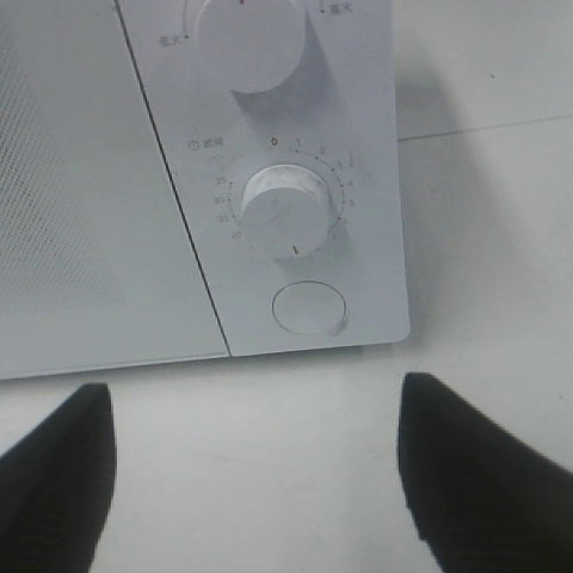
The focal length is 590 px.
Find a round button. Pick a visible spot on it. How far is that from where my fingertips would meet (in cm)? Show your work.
Where the fingertips would meet: at (248, 418), depth ≈ 12.0 cm
Round button: at (310, 306), depth ≈ 28.7 cm
Forward = object depth − fingertip depth = 28.7 − 12.0 = 16.7 cm
Right of the fingertips ≈ 3.1 cm
Down from the fingertips ≈ -1.1 cm
Straight-line distance = √(forward² + right² + down²) = √(16.7² + 3.1² + (-1.1)²) = 17.0 cm
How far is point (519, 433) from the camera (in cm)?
27.1
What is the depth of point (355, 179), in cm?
24.4
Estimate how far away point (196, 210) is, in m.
0.262
